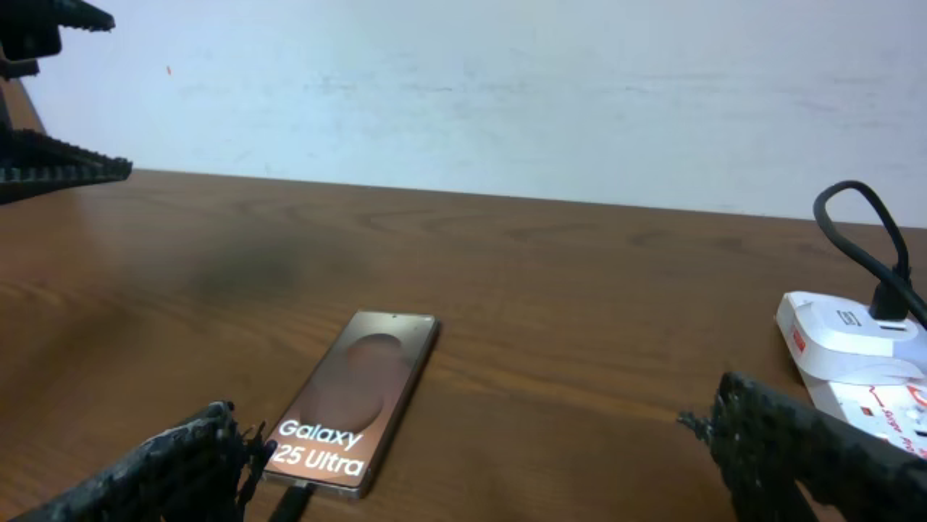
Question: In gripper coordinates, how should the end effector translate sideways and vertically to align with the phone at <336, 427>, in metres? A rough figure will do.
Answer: To center the phone at <336, 427> on the tool axis, the gripper moves 0.08 metres to the left and 0.15 metres down.

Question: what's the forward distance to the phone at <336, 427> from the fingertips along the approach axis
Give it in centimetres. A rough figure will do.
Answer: 15 centimetres along the approach axis.

